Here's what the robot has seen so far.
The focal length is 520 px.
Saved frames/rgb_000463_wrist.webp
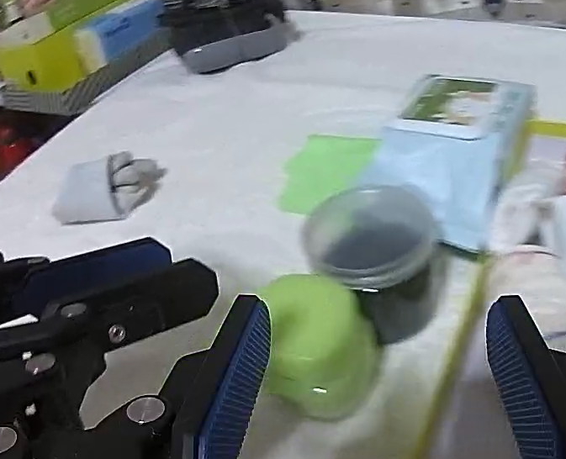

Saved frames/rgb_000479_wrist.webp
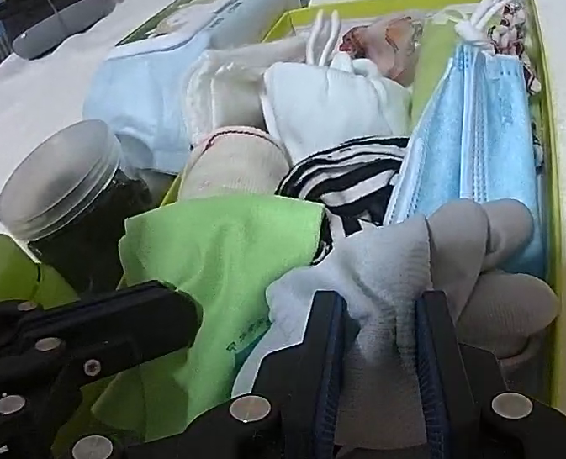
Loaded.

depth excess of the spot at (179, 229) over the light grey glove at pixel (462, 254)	4.4 centimeters
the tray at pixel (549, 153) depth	16.0 centimeters
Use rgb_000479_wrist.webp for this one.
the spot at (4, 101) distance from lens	50.8 centimeters
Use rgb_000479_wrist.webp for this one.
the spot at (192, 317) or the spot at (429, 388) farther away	the spot at (192, 317)
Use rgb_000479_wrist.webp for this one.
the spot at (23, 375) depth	11.1 centimeters
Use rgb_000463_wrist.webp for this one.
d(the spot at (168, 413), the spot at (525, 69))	49.9 centimeters
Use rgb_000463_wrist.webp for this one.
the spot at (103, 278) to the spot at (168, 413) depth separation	8.7 centimeters
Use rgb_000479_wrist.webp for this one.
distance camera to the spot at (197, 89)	23.4 centimeters
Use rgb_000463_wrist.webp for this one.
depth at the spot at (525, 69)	46.3 centimeters
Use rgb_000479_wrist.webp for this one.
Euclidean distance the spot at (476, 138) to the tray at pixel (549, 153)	3.2 centimeters
